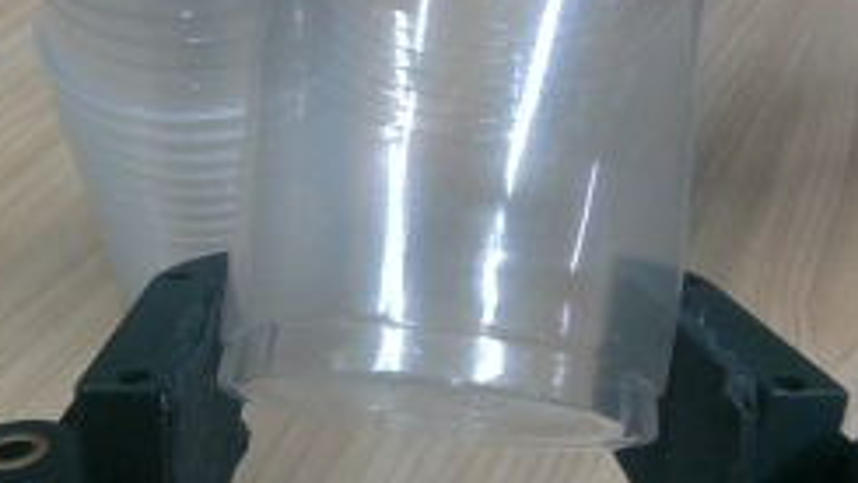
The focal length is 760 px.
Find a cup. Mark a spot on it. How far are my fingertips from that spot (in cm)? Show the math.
Where the fingertips would meet: pixel (418, 341), depth ≈ 11.4 cm
Cup: pixel (464, 211), depth ≈ 7.8 cm
Ahead = object depth - fingertip depth = 7.8 - 11.4 = -3.6 cm
Right of the fingertips ≈ 0.2 cm
Down from the fingertips ≈ -1.6 cm
Straight-line distance = sqrt(ahead^2 + right^2 + down^2) = sqrt((-3.6)^2 + 0.2^2 + (-1.6)^2) = 3.9 cm
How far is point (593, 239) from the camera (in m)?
0.08
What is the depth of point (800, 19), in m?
0.34
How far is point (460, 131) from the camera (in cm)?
7.8
